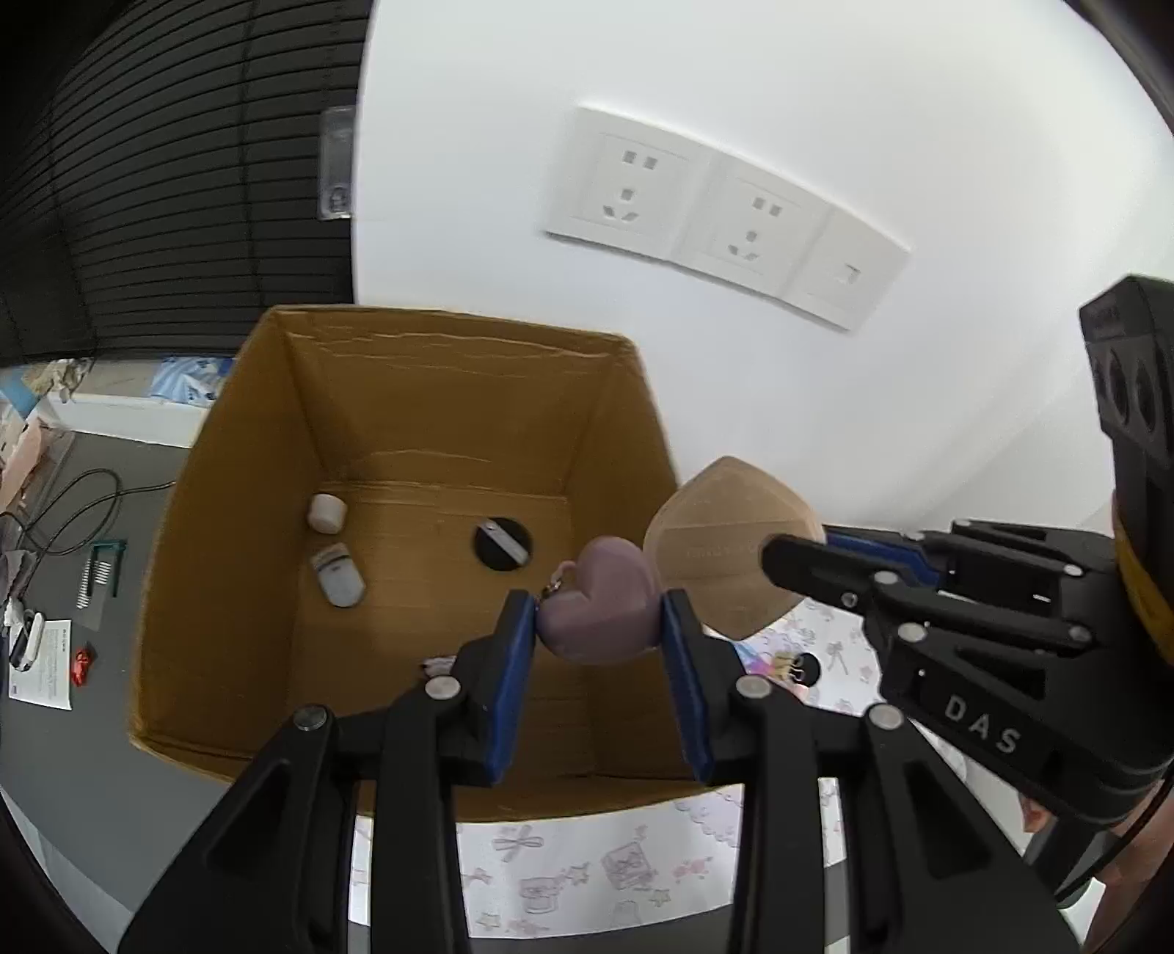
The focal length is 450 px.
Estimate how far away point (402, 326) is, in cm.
28.8
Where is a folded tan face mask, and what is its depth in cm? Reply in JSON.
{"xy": [726, 542], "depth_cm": 16.7}
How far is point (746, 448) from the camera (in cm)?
44.3
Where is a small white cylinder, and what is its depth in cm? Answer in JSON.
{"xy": [327, 512], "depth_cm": 35.8}
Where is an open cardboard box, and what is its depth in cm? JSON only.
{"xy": [241, 470], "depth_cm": 23.1}
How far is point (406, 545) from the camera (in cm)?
39.4
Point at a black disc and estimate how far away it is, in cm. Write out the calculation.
Pixel: (501, 542)
Opposite edges: (472, 544), (533, 544)
Size in pixels = 533 - 472 = 61 px
True size ≈ 5.7 cm
Distance from the camera = focal length · true size / size in pixels = 450 · 5.7 / 61 = 42.0 cm
